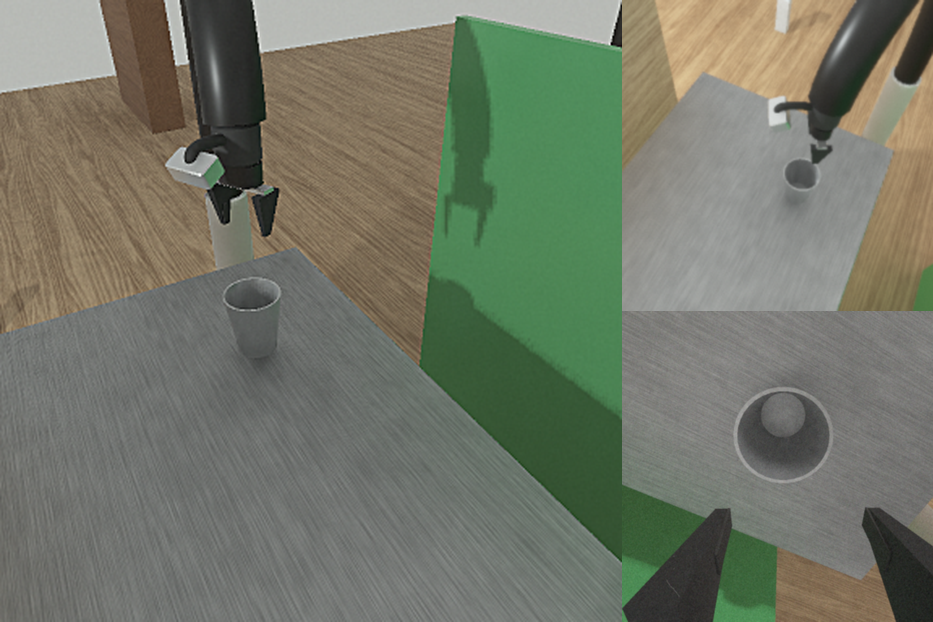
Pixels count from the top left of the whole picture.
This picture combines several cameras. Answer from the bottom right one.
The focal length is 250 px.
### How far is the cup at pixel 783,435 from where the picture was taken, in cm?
It's 28.8 cm away.

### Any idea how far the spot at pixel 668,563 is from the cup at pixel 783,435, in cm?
Roughly 22.8 cm.

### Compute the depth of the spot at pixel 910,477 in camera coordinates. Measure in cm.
About 31.0 cm from the camera.

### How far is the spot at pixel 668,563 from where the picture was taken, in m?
0.072 m from the camera.

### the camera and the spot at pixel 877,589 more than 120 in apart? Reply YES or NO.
NO

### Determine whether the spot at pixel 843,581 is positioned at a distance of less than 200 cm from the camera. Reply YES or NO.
YES

